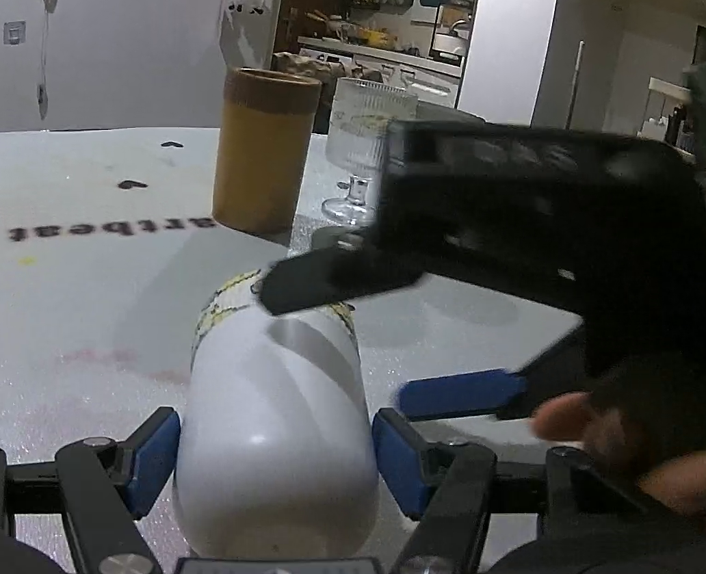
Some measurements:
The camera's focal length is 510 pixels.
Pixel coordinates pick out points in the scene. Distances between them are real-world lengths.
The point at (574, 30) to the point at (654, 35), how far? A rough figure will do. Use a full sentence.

The direct distance between the point at (574, 30) and the point at (654, 35) works out to 42 centimetres.

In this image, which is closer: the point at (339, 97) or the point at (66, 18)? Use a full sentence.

Checking the point at (339, 97) against the point at (66, 18), the one with less depth is the point at (339, 97).

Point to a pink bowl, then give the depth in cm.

I'd need a view that shows the pink bowl, and this one doesn't.

